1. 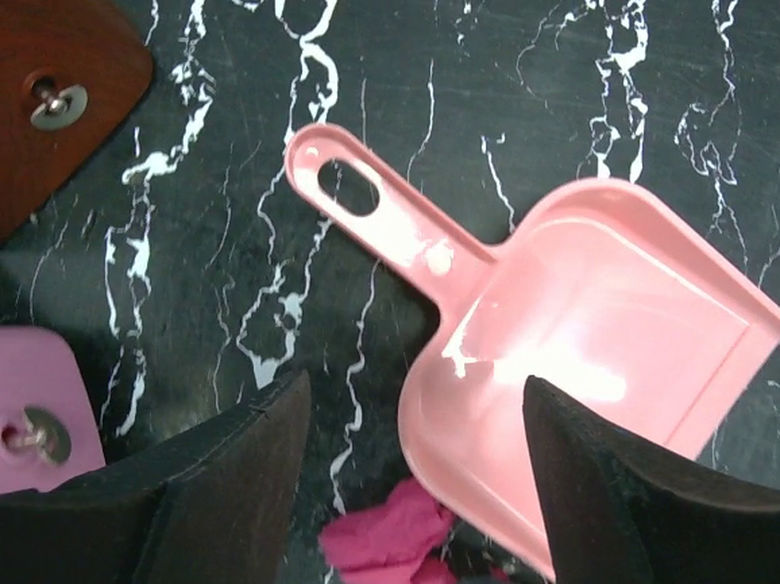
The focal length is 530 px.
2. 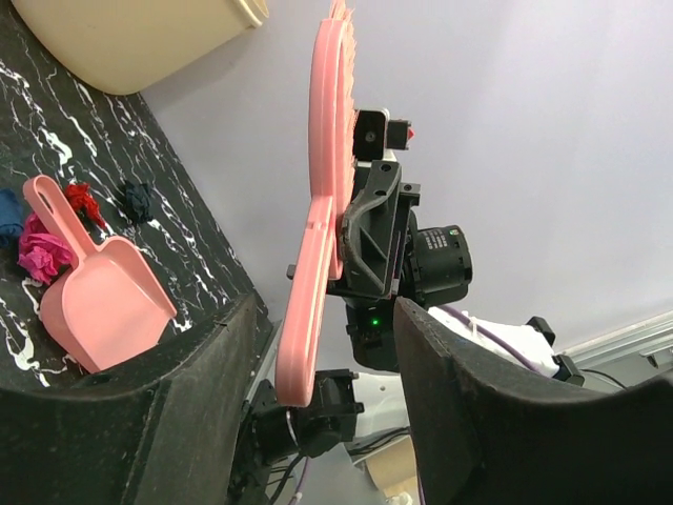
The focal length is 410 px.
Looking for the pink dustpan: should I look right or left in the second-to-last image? right
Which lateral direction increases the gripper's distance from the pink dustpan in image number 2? right
